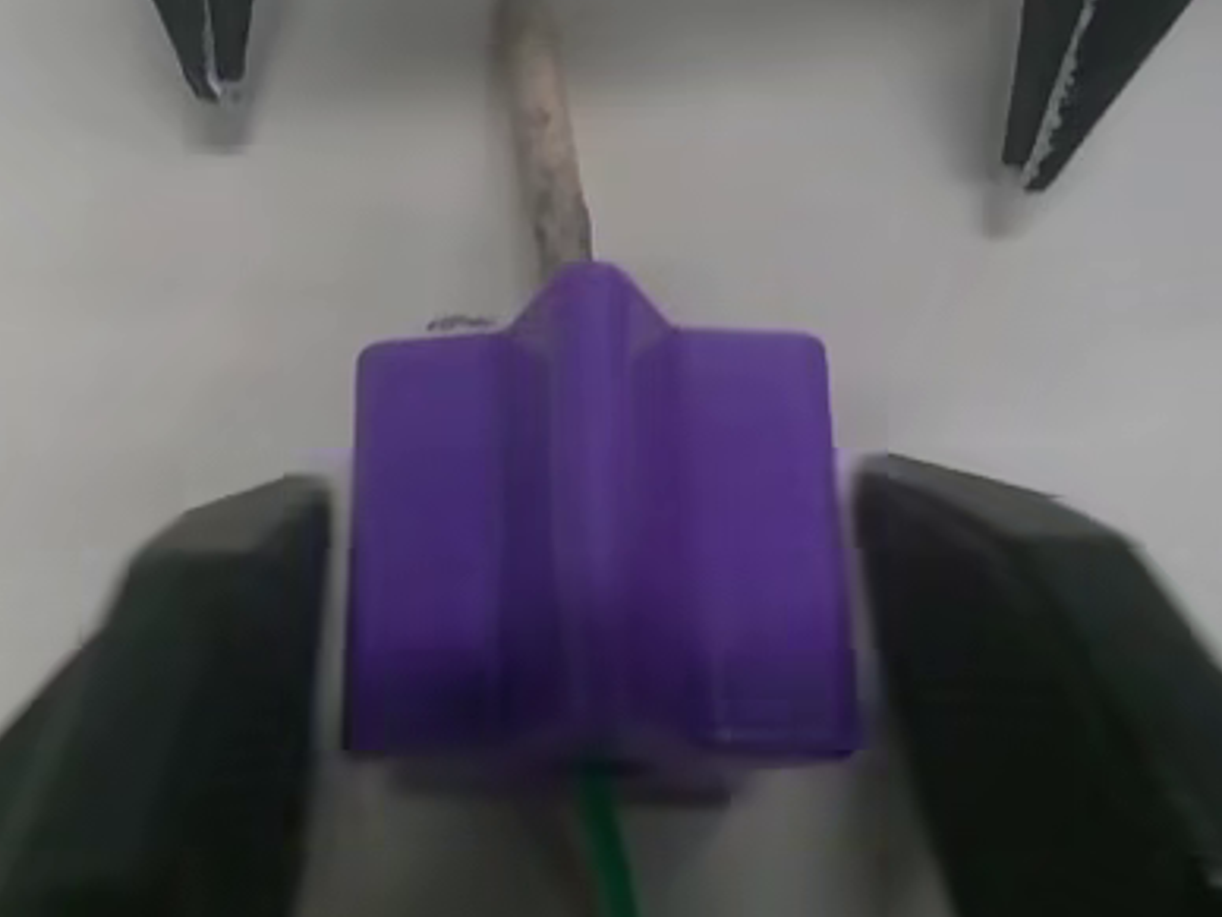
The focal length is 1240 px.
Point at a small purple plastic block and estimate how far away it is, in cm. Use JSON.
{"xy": [599, 571], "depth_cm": 7.4}
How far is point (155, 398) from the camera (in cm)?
11.0
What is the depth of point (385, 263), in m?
0.114
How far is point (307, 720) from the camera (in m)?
0.089
